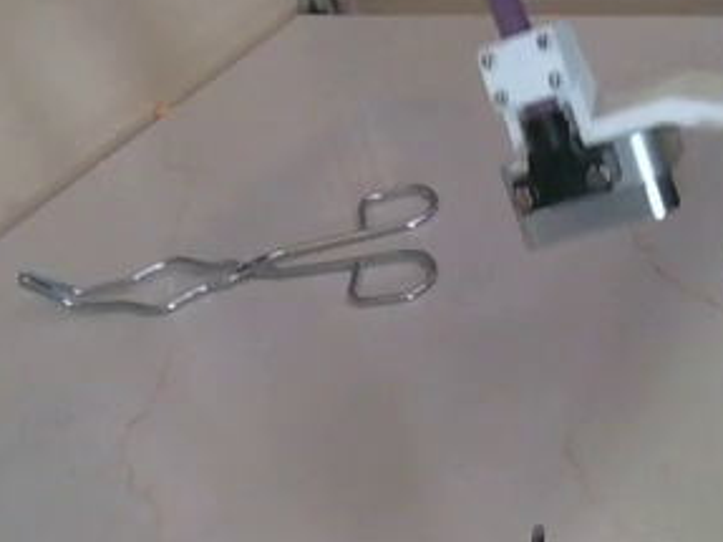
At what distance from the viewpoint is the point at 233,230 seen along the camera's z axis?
607mm

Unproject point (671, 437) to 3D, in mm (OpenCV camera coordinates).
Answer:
(121, 65, 375)

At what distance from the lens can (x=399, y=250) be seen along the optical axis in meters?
0.539

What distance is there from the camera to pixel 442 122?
0.649 meters

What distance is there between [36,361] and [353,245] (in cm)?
17.7

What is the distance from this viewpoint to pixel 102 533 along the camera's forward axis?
1.403 ft

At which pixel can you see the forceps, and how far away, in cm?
(255, 268), 56.0 cm

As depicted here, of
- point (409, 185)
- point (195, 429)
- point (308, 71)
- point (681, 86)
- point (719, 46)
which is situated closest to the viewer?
point (681, 86)

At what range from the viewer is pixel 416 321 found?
1.590 feet

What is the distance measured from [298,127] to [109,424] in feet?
0.929

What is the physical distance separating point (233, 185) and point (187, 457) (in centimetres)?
24.4

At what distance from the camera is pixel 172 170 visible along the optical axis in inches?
27.52

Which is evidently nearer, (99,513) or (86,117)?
(99,513)

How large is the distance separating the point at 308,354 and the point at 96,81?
0.385 m

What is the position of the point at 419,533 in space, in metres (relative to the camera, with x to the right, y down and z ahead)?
(0.022, 0.100, 0.376)

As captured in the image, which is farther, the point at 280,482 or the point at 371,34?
the point at 371,34

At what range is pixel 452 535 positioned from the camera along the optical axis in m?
0.370

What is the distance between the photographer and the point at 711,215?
1.593 feet
